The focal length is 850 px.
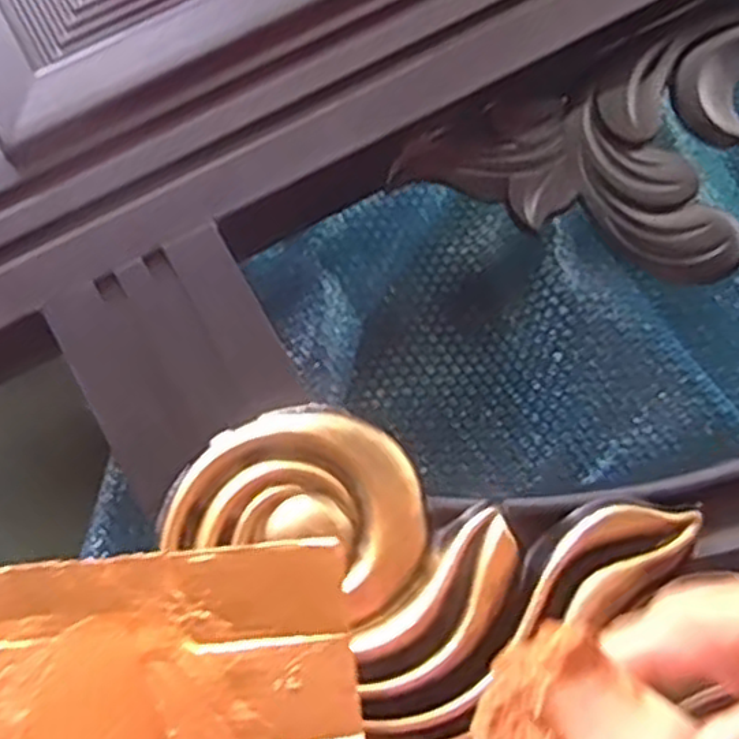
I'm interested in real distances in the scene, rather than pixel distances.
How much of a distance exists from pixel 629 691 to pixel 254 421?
0.677 feet

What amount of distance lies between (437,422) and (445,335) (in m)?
0.08

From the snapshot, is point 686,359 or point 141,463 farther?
point 686,359

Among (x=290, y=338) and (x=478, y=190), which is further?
(x=290, y=338)

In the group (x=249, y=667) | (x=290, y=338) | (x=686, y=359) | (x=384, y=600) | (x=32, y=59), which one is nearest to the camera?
(x=249, y=667)

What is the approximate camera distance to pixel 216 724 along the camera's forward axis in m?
0.27

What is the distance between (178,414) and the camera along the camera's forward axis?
419 millimetres

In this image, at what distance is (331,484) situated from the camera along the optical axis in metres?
0.41

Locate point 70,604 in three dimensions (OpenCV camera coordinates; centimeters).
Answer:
(-9.8, 7.7, 26.9)

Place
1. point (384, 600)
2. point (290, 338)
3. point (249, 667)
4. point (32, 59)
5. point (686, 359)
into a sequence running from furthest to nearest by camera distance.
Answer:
point (686, 359) > point (290, 338) > point (32, 59) > point (384, 600) > point (249, 667)

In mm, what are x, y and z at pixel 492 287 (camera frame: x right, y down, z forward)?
(112, -75, 803)

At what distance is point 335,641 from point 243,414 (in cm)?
17.2

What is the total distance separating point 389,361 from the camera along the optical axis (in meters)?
0.77

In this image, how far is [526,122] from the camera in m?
0.50

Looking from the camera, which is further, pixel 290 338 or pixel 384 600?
pixel 290 338

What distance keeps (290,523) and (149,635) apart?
0.444 ft

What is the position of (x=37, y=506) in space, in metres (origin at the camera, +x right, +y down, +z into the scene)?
(-0.279, 0.115, 0.691)

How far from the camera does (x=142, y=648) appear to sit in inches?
10.65

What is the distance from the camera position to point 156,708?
266mm

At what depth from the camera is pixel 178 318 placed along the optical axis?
0.43m

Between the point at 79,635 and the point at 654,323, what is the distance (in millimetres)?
637

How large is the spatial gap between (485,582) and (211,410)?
0.16 meters

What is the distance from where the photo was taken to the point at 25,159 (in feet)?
1.47
